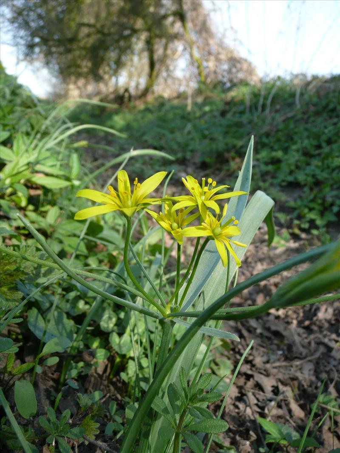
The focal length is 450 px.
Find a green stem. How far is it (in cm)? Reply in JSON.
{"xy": [81, 280], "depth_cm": 11.4}
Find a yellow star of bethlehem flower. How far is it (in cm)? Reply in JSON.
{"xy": [121, 196], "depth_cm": 12.3}
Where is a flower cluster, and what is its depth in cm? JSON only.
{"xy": [174, 210], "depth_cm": 12.9}
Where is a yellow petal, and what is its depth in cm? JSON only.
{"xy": [94, 211], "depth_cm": 11.5}
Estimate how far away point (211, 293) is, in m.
0.165
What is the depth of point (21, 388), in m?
0.137
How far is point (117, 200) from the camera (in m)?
0.124
